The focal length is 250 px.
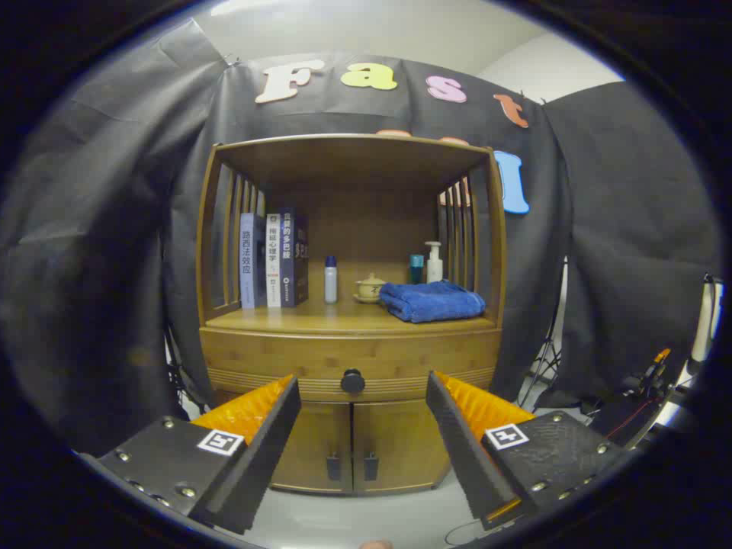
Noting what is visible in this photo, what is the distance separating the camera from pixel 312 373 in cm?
37.3

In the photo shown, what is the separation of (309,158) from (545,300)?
1089mm

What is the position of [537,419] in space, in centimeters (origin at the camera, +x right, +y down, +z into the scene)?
(6.9, 6.5, 6.4)

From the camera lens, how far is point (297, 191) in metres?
0.708

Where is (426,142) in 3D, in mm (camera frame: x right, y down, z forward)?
(113, -286, 397)

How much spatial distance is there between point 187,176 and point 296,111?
0.476m

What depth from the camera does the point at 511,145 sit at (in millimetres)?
834

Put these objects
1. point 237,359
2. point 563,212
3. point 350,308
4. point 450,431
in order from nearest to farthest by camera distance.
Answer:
1. point 450,431
2. point 237,359
3. point 350,308
4. point 563,212

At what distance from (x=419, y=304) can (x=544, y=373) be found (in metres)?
1.432

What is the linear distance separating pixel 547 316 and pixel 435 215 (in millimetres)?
778

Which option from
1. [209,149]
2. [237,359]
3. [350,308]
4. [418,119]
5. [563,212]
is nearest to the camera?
[237,359]

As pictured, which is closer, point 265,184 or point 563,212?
point 265,184

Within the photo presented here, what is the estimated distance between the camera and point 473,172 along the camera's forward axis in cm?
50.8

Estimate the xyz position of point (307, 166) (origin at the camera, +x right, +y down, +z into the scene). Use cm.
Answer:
(-13.3, -28.7, 51.7)

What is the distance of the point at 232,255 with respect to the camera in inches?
20.06

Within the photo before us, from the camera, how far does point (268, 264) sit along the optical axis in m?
0.565

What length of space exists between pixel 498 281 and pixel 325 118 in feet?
2.734

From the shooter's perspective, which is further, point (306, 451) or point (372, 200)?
point (372, 200)

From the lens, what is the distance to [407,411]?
389 millimetres

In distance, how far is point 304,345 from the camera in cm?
37.1

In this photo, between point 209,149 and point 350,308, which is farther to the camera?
point 209,149

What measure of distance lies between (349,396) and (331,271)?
364 mm

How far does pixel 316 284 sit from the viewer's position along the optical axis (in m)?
0.738
